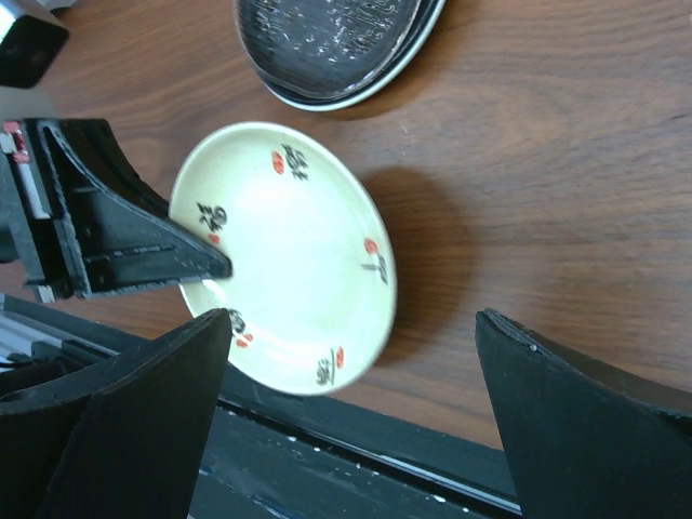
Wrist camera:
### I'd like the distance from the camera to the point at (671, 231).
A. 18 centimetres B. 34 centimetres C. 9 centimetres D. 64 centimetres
A.

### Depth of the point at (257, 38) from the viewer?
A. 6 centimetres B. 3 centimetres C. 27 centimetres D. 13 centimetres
C.

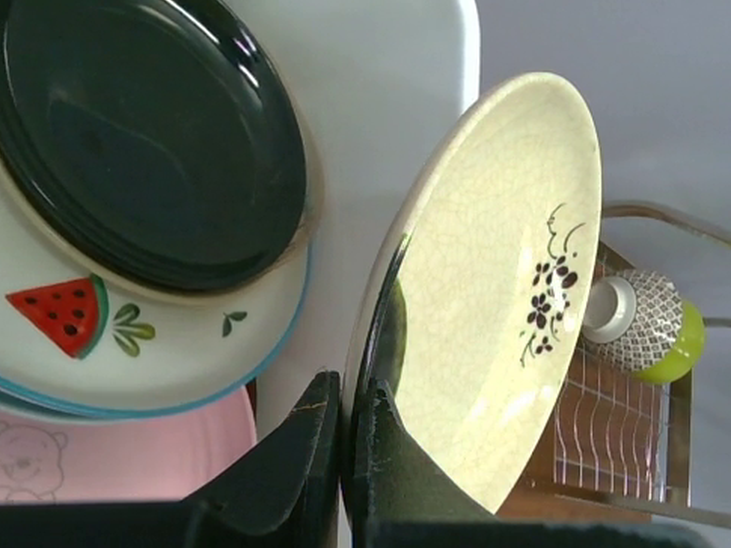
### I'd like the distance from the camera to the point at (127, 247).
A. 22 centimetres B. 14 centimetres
A.

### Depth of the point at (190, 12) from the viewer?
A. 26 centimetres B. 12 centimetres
A.

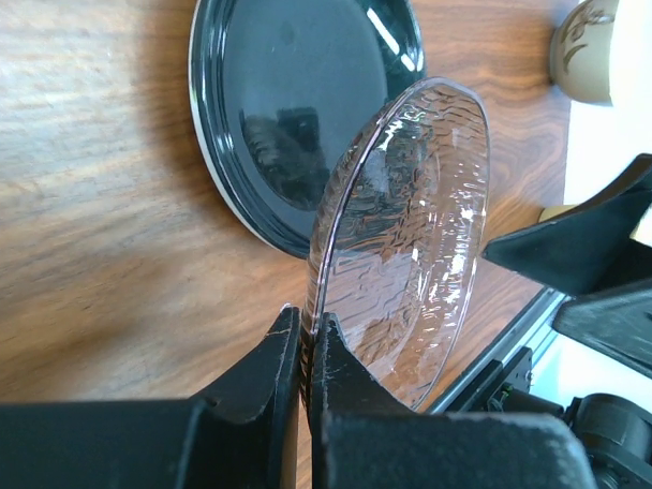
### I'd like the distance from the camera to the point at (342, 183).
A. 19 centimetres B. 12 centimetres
B.

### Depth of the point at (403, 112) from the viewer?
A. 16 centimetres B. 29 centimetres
A.

